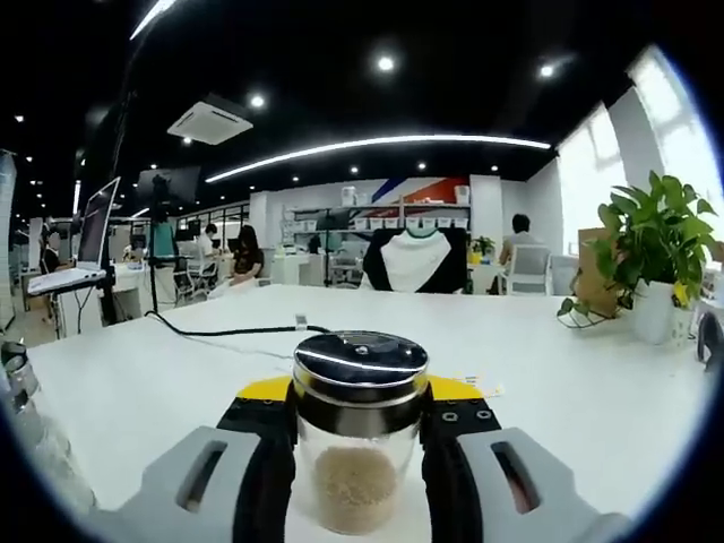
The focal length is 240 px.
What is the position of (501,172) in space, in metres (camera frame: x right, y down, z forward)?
(2.979, -2.084, 4.076)

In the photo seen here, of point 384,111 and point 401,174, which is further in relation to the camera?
point 401,174

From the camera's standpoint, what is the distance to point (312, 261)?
3.910 metres

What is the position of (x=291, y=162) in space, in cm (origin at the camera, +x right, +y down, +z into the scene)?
(-146.7, -232.6, 456.9)

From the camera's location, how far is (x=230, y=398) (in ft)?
0.679

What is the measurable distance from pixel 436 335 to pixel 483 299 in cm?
38.9

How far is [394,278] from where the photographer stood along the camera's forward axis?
0.963m

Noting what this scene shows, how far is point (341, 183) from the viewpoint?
17.126 ft

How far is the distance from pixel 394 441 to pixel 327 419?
0.030 meters

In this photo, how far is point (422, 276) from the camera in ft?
2.945

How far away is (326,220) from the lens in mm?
3600

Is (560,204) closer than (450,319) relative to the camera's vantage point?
No

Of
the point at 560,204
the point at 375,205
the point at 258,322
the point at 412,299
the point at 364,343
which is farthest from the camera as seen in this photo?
the point at 375,205

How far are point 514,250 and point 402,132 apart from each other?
2.811 m

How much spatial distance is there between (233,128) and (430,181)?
12.874ft

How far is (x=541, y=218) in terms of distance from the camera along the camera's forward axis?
3448 mm

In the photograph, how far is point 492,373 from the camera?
0.860 feet

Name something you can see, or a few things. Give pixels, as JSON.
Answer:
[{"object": "potted plant", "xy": [651, 272]}, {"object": "glass seasoning bottle", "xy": [359, 453]}]
